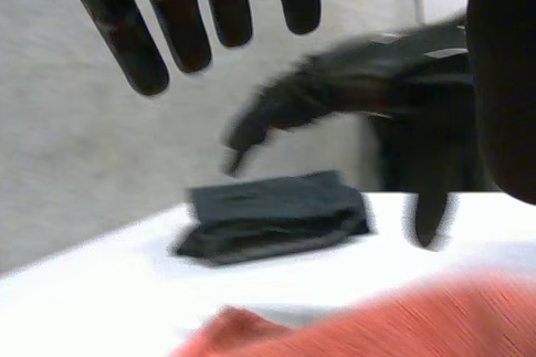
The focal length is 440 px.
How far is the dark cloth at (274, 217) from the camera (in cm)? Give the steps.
True size ~ 21.4 cm
Edge pixels: (194, 228), (365, 206)
Apparent size = sqrt((365 - 194)**2 + (228 - 206)**2) = 172 px
Distance = focal length * true size / apparent size = 440 * 21.4 / 172 = 54.7 cm
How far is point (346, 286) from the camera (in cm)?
42.5
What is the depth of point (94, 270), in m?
0.58
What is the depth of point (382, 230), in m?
0.57
